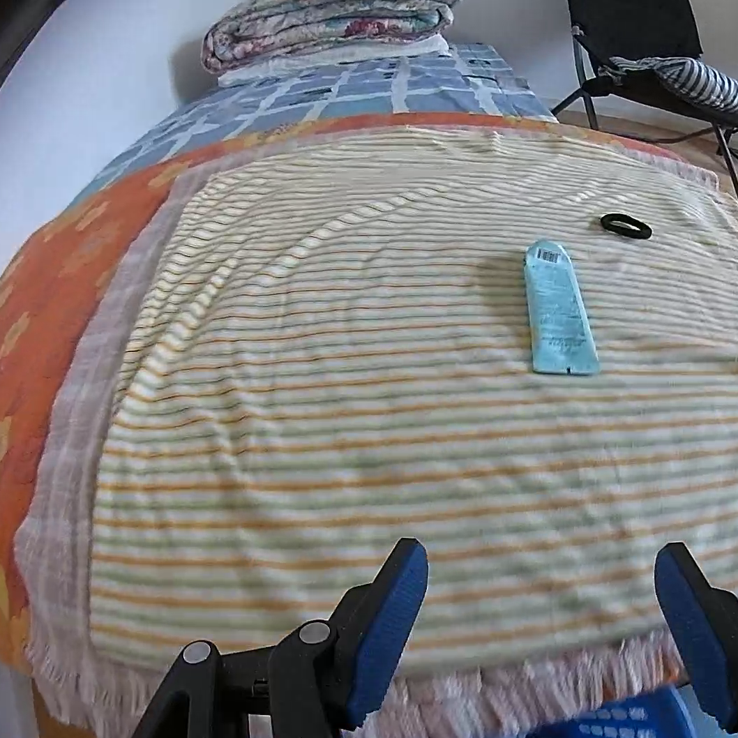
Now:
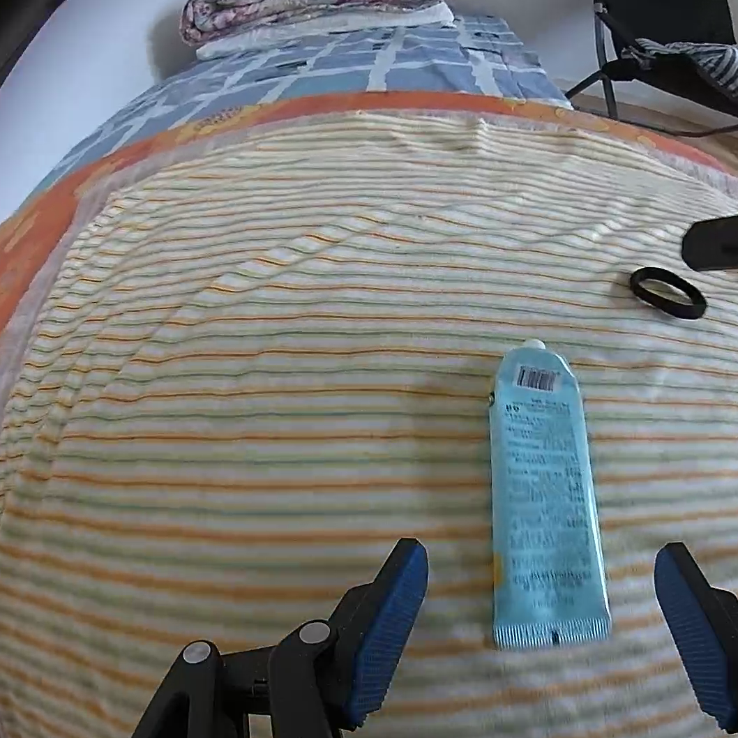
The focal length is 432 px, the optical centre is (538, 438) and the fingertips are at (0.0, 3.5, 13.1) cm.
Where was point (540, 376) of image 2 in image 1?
[549, 254]
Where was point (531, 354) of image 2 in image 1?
[545, 243]
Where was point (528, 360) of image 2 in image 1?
[543, 246]
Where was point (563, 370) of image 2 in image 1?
[562, 253]
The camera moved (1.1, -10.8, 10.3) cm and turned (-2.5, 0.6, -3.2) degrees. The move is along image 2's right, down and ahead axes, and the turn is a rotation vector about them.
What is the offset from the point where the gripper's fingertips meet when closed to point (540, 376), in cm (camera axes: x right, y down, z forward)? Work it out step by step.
Same point in image 1: (549, 254)
Lens distortion: too large to triangulate
Depth by eye ≈ 15.5 cm
Right of the camera = (x − centre x) × depth ÷ focal length = (540 − 538) × 15.5 ÷ 432 = 0.1 cm
Down from the camera = (y − centre y) × depth ÷ focal length = (376 − 438) × 15.5 ÷ 432 = -2.2 cm
Offset = (right, down, depth) − fingertips = (0.1, -2.2, 15.5) − (0.0, 3.5, 13.1) = (0.1, -5.7, 2.4) cm
Between the fingers? no
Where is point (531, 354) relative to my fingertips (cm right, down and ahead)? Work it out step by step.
Same point in image 1: (545, 243)
Lens distortion: too large to triangulate
Depth by eye ≈ 15.6 cm
Right of the camera = (x − centre x) × depth ÷ focal length = (531 − 538) × 15.6 ÷ 432 = -0.3 cm
Down from the camera = (y − centre y) × depth ÷ focal length = (354 − 438) × 15.6 ÷ 432 = -3.0 cm
Offset = (right, down, depth) − fingertips = (-0.3, -3.0, 15.6) − (0.0, 3.5, 13.1) = (-0.3, -6.5, 2.5) cm
Between the fingers? no
